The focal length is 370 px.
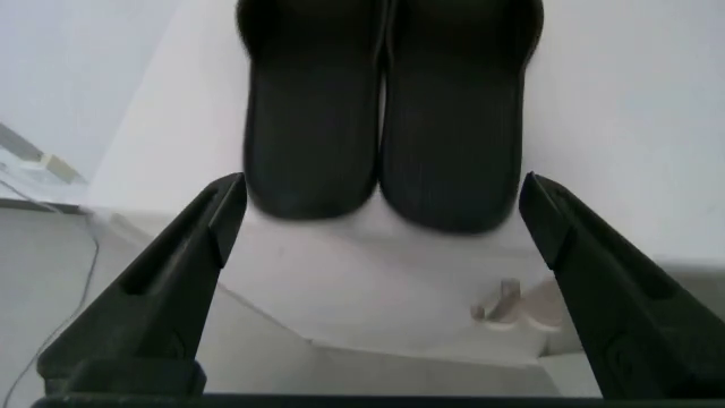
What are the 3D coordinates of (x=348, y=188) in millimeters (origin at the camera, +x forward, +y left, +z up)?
(239, 8, 9)

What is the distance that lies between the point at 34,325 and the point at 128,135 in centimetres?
111.8

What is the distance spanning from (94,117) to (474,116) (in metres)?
0.593

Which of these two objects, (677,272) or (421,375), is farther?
(421,375)

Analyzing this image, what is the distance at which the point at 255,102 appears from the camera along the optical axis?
26.7 centimetres

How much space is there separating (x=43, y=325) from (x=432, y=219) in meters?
1.276

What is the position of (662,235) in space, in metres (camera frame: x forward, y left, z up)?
(0.235, -0.192, -0.021)

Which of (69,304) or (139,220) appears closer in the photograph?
(139,220)

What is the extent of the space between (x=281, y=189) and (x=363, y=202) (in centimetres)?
5.3

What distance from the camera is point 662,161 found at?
0.266 meters

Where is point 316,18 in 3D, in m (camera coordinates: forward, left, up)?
(0.273, 0.033, 0.136)

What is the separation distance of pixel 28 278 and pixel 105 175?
1.170 m

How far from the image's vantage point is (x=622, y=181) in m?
0.257

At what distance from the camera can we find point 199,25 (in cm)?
35.2

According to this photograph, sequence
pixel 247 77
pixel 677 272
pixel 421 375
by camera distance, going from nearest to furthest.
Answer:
pixel 677 272 < pixel 247 77 < pixel 421 375

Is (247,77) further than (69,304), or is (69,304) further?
(69,304)

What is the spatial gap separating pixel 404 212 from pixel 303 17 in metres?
0.165

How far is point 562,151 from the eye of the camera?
0.893 ft

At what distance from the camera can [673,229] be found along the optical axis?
0.237 metres

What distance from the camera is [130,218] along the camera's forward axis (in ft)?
0.847

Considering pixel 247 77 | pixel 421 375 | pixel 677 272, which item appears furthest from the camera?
pixel 421 375

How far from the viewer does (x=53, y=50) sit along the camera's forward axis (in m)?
0.471

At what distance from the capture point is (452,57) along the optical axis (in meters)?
0.262
